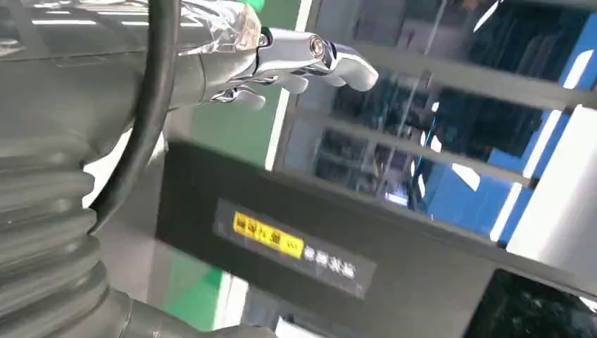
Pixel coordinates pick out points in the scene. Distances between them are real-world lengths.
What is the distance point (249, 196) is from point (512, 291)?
30.3 centimetres

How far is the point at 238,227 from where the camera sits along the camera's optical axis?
0.391 metres

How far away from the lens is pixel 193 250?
420 mm

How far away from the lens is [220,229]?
40.0 cm

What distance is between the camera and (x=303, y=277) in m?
0.372

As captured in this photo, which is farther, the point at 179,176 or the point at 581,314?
the point at 179,176

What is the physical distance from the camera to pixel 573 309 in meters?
0.287

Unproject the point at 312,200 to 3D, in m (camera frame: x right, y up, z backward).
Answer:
(0.011, -0.035, -0.356)

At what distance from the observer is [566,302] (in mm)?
289

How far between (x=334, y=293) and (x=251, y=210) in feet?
0.466

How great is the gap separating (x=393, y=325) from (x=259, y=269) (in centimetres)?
17.5

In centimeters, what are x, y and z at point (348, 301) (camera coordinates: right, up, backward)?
(5.3, -15.7, -35.8)

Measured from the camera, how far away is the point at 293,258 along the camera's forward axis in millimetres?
373

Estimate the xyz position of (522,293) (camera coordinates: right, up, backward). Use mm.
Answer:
(219, -124, -299)

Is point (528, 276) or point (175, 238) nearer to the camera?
point (528, 276)

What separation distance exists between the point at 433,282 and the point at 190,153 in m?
0.332

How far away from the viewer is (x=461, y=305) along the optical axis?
0.318 metres

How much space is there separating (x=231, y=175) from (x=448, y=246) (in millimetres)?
263

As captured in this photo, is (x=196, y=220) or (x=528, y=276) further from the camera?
(x=196, y=220)

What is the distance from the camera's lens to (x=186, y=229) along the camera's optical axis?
1.370 ft

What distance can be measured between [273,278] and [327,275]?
7.2 cm
